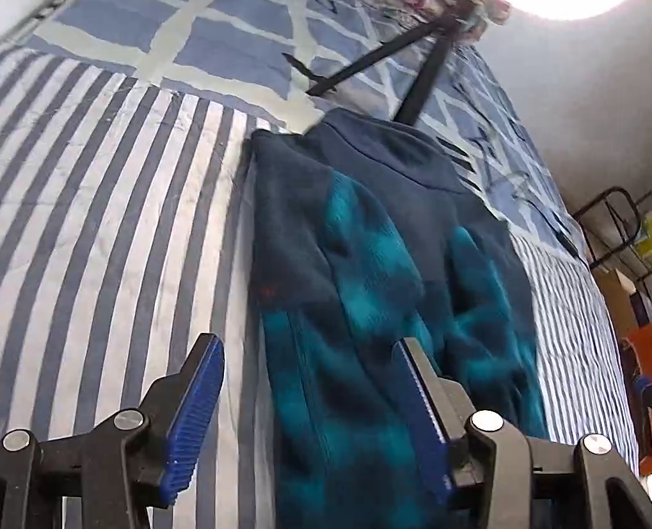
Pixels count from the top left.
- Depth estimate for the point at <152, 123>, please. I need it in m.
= 0.250
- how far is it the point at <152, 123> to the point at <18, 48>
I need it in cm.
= 14.1
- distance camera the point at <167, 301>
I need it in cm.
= 20.1
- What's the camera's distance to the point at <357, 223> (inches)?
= 10.4
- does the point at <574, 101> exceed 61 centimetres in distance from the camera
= Yes.
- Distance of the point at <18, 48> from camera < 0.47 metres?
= Yes.
